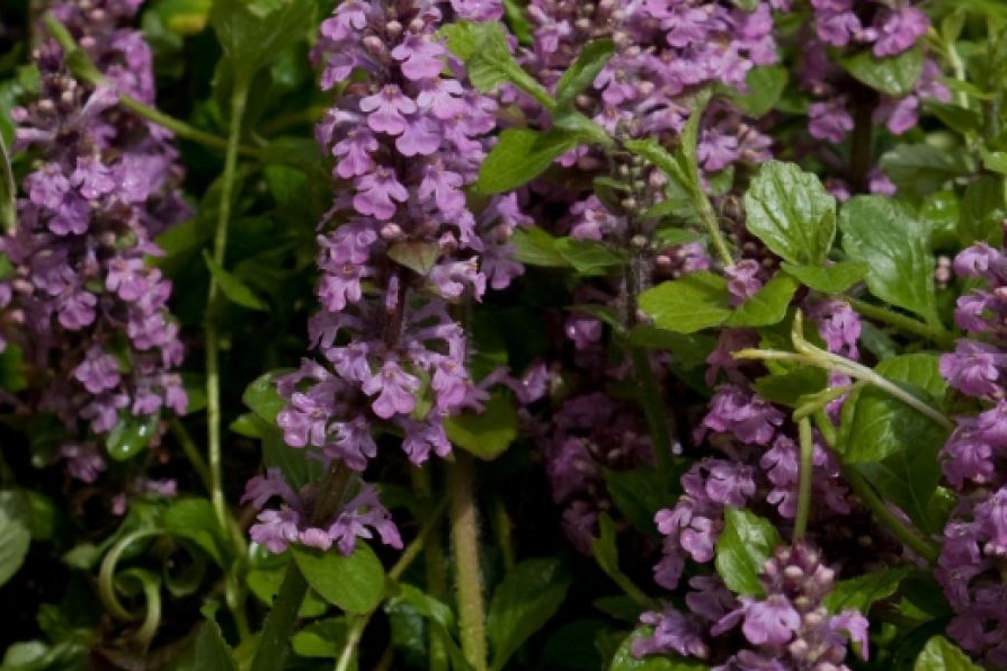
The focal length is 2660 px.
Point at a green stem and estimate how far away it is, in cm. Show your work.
Location: (217, 312)
Opposite edges: (224, 534), (234, 83)
Size in the image = √((234 − 224)² + (534 − 83)²) = 451 px
Physical size ≈ 8.6 cm
Depth = focal length × physical size ÷ size in the image = 2660 × 8.6 ÷ 451 = 50.7 cm
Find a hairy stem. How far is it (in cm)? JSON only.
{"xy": [273, 650], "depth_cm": 42.3}
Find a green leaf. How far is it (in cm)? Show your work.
Location: (892, 253)
Opposite edges: (856, 198), (937, 324)
Size in the image = √((937 − 856)² + (324 − 198)²) = 150 px
Physical size ≈ 2.5 cm
Depth = focal length × physical size ÷ size in the image = 2660 × 2.5 ÷ 150 = 44.3 cm
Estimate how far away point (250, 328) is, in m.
0.534
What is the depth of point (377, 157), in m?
0.407
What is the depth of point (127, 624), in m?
0.500
